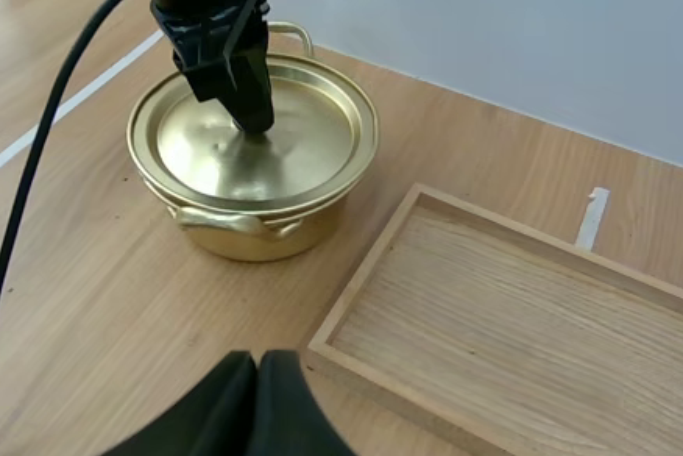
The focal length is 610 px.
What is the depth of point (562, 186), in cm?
48.8
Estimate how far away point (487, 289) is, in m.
0.412
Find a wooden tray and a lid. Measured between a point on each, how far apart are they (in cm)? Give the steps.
Wooden tray: pixel (627, 394), depth ~ 36.3 cm
Lid: pixel (191, 152), depth ~ 40.3 cm
Gap in the image plane ~ 31.1 cm
Depth gap = 40.3 - 36.3 = 4.0 cm
Straight-line distance = sqrt(gap in the image plane**2 + depth gap**2) = sqrt(31.1**2 + 4.0**2) = 31.4 cm
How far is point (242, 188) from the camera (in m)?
0.383
